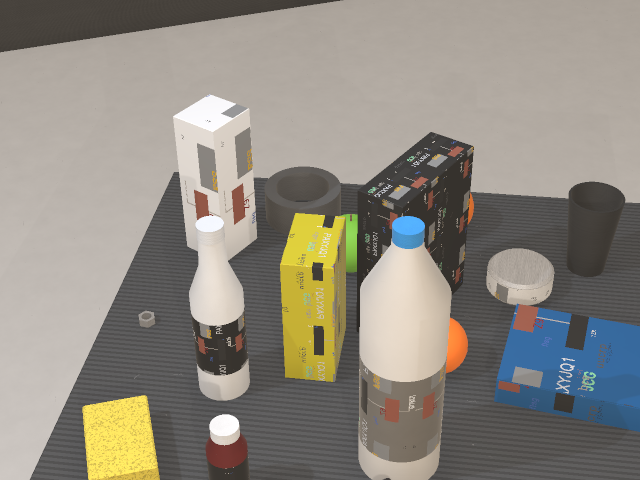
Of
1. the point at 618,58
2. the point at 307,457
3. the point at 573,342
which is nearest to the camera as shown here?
the point at 307,457

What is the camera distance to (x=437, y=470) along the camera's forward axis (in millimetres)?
1146

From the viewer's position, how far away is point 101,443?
44.78 inches

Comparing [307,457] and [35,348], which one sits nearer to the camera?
[307,457]

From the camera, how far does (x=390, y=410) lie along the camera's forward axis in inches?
41.79

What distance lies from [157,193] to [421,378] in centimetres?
226.1

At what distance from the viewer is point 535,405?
121.2 centimetres

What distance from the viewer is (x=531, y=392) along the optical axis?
3.944ft

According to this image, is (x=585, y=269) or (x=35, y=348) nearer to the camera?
(x=585, y=269)

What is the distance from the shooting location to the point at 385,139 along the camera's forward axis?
343.4 centimetres

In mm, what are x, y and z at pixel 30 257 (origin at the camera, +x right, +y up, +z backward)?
(-804, -49, -2954)

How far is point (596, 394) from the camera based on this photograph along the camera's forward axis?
118.6 cm

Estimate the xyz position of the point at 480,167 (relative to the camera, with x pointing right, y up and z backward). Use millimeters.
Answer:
(497, 224, -3291)

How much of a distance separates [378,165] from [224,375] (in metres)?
2.152

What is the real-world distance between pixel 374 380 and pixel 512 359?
0.250 m

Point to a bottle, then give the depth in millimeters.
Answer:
(227, 450), 1068 millimeters

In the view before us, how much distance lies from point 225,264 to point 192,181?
279 millimetres

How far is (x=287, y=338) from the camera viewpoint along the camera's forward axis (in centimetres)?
122.7
